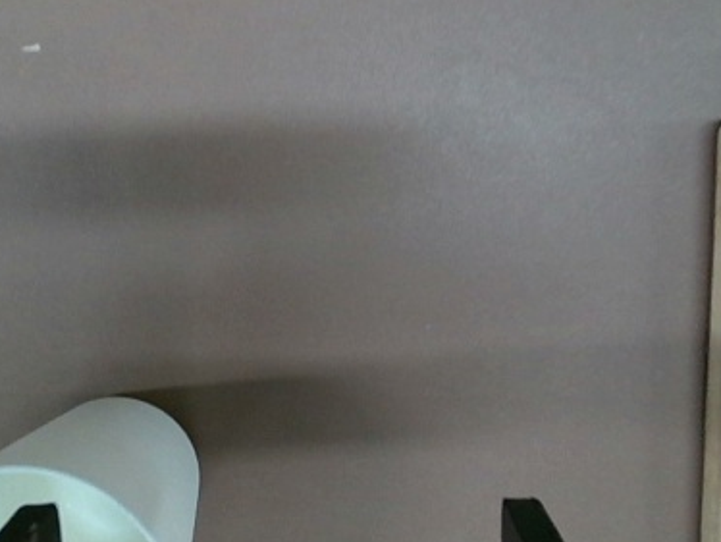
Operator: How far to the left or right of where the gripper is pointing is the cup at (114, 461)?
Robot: Left by 1.9 in.
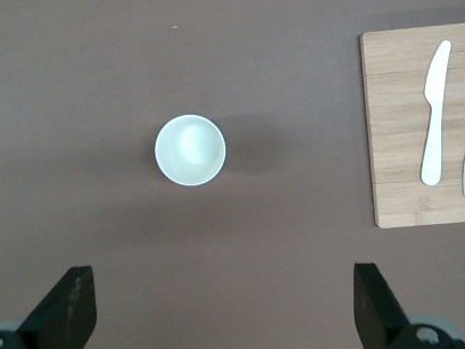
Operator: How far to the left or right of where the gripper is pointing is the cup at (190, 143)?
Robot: Left by 2.5 in.
